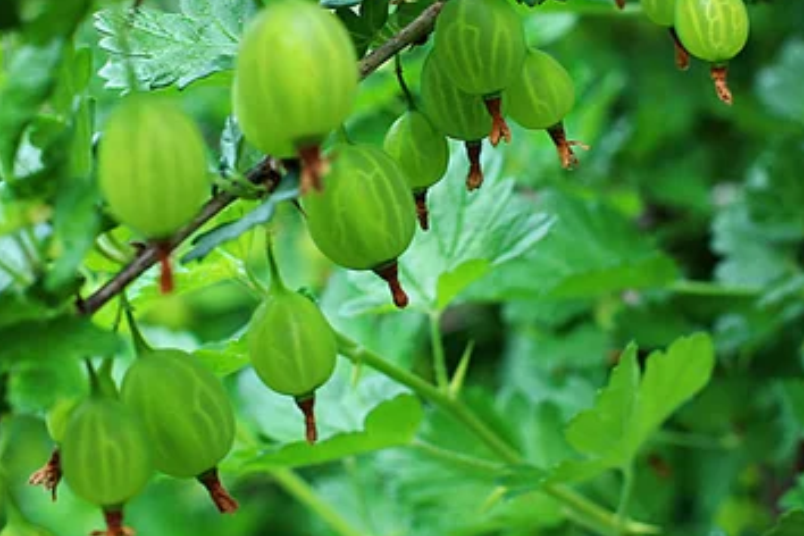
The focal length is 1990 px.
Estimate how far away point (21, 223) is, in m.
0.229
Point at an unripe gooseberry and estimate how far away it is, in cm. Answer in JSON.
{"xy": [294, 82], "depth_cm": 22.1}
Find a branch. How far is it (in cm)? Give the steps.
Position in the image: (255, 173)
Endpoints: (82, 314), (441, 5)
Size in the image = √((441 − 82)² + (314 − 5)²) = 474 px
True size ≈ 5.8 cm
Distance from the camera = focal length × true size ÷ size in the image = 1990 × 5.8 ÷ 474 = 24.4 cm
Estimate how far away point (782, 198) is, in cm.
37.3
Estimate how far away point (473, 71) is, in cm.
24.6
